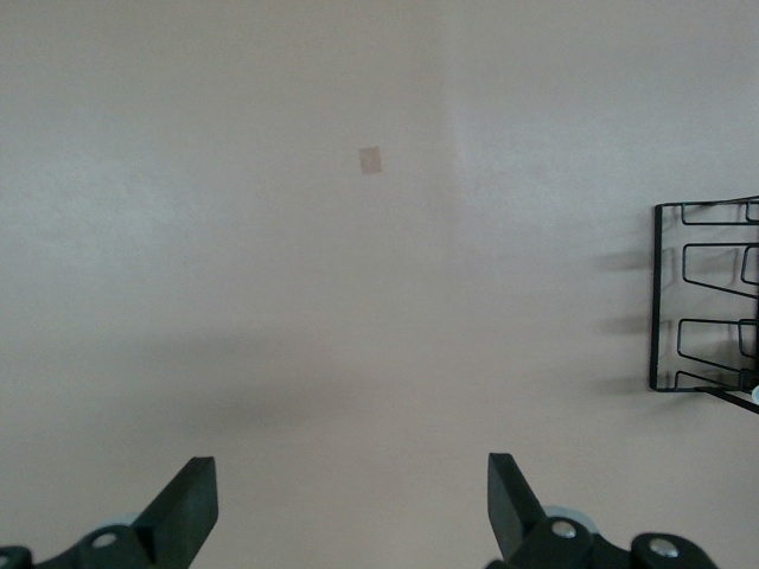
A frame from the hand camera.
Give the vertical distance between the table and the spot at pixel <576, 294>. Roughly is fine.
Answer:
0.00 m
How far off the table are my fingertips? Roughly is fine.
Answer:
0.39 m
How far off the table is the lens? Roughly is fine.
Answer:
0.54 m
